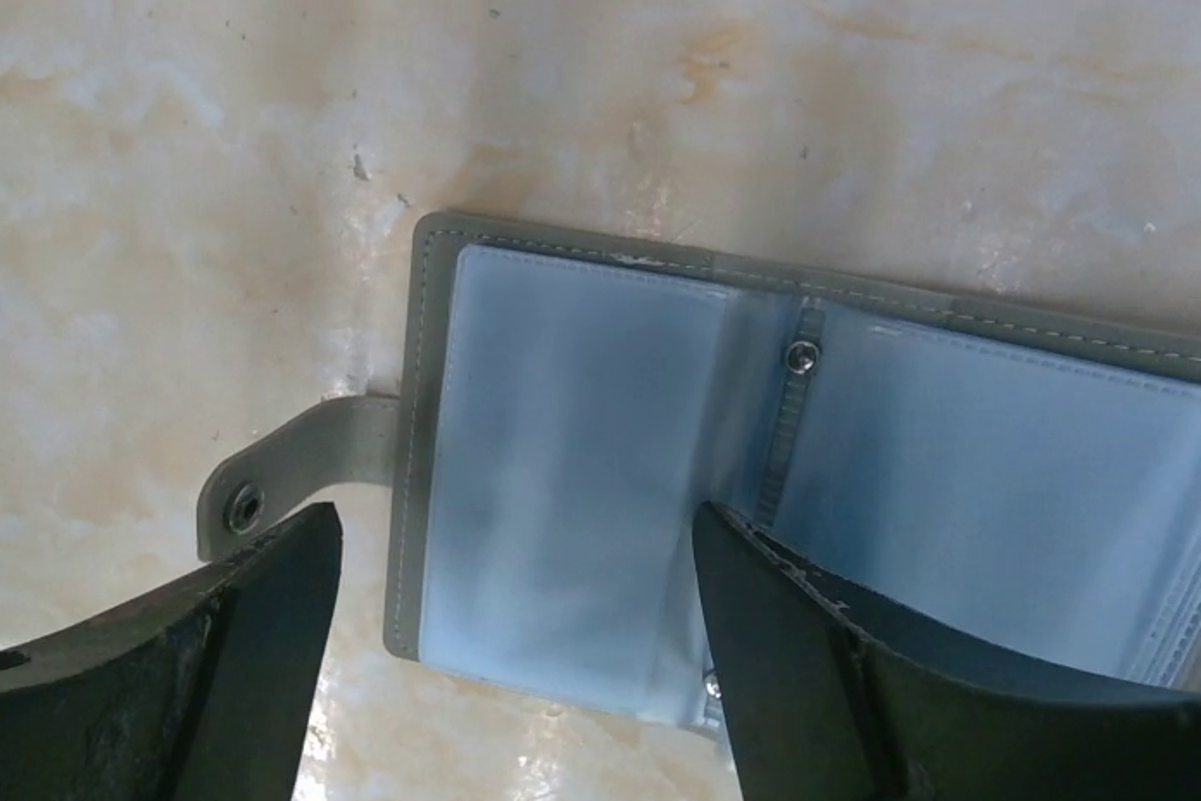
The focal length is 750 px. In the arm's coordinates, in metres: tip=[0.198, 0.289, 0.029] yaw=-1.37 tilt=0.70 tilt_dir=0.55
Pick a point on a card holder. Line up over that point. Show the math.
Card holder: pixel (582, 444)
Where the gripper would land: (523, 509)
Error right in the image ≈ 0.012 m
Error up in the image ≈ 0.015 m
Image right, in the arm's axes = (cos(yaw), sin(yaw)) = (cos(-1.37), sin(-1.37)) = (0.199, -0.980)
Image up, in the arm's axes = (-sin(yaw), cos(yaw)) = (0.980, 0.199)
Move = error right * image right + error up * image up = 0.012 * (0.199, -0.980) + 0.015 * (0.980, 0.199) = (0.017, -0.009) m
Goal = tip + move = (0.198, 0.289) + (0.017, -0.009) = (0.215, 0.280) m
Length of the move = sqrt(0.017^2 + (-0.009)^2) = 0.019 m
Lined up before moving (within 0.02 m)? 0.019 < 0.02, so yes
